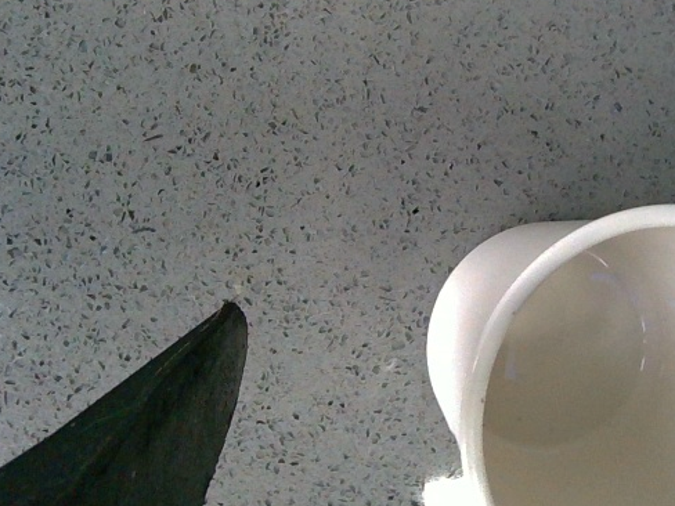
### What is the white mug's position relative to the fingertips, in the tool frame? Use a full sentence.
Getting the fingertips onto the white mug requires moving 4.5 cm to the right, 8.2 cm down and 6.2 cm forward.

